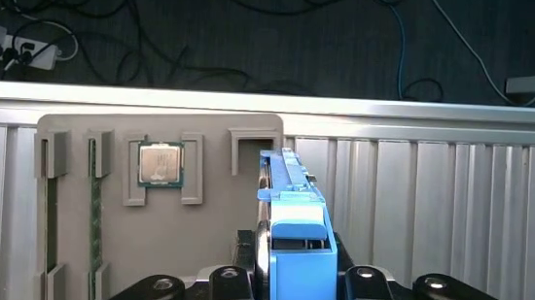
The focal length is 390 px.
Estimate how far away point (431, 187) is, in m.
0.367
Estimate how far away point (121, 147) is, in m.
0.323
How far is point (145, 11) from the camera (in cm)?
115.4
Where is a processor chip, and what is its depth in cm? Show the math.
Location: (159, 157)
Endpoints: (139, 165), (181, 165)
Size in pixels = 181 - 139 = 42 px
True size: about 3.4 cm
Depth = focal length * true size / size in pixels = 390 * 3.4 / 42 = 31.6 cm
